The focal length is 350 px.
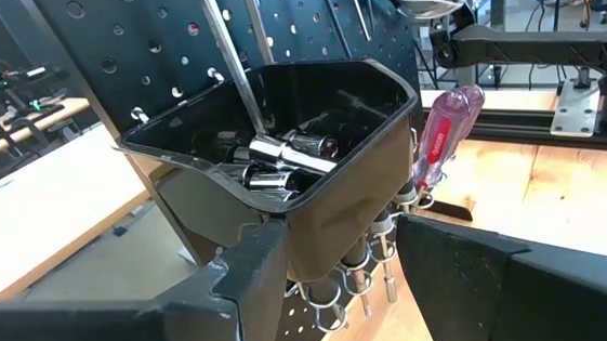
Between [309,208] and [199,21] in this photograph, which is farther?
[199,21]

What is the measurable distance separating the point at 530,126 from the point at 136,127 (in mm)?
574

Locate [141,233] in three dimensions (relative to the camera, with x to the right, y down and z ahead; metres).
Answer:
(-1.065, 0.413, 2.328)

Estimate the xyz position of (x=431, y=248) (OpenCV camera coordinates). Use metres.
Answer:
(0.031, 0.019, 0.085)

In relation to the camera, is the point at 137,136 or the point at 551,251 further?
the point at 137,136

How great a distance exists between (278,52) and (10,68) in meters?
2.60

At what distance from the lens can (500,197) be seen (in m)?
0.46

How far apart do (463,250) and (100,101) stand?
0.17m

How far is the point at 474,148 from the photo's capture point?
1.832 ft

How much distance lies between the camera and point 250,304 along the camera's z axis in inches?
2.53

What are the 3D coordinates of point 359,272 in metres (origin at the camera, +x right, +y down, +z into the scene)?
(0.048, 0.086, 0.293)

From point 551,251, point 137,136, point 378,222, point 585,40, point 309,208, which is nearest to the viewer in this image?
point 551,251

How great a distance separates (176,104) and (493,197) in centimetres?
42.3

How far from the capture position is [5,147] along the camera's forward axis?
1.88m

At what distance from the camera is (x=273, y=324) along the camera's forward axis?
85mm

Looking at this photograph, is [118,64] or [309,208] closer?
[309,208]

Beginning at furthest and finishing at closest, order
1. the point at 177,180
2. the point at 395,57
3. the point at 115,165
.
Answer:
the point at 115,165
the point at 395,57
the point at 177,180

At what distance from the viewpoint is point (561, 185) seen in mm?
441

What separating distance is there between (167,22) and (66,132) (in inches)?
89.27

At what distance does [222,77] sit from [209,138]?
0.04 m

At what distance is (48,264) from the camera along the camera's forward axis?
0.72 meters

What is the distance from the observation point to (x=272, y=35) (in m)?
0.24

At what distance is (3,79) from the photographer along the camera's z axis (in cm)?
209.2
